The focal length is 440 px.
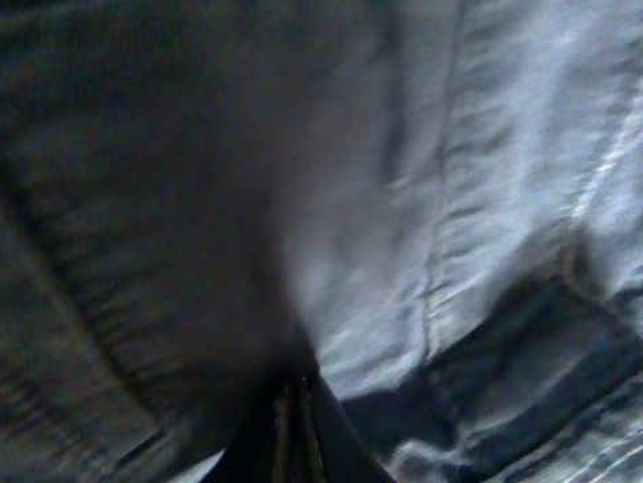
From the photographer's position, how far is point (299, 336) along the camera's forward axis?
10.9cm

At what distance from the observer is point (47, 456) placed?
0.088 meters

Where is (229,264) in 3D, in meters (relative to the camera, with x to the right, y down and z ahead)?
(-0.020, 0.005, 0.095)

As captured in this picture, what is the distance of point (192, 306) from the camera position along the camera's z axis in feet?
0.309

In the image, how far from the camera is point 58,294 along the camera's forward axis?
0.081 m

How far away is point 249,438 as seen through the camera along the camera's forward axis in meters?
0.066

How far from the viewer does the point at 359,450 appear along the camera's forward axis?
0.211 ft

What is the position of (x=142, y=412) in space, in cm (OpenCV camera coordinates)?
(-4.0, 3.8, 9.5)

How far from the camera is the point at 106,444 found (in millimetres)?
92

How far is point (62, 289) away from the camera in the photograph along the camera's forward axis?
81 millimetres

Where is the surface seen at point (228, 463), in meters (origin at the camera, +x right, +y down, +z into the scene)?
(-0.013, 0.031, 0.060)

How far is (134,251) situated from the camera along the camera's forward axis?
8.5 cm
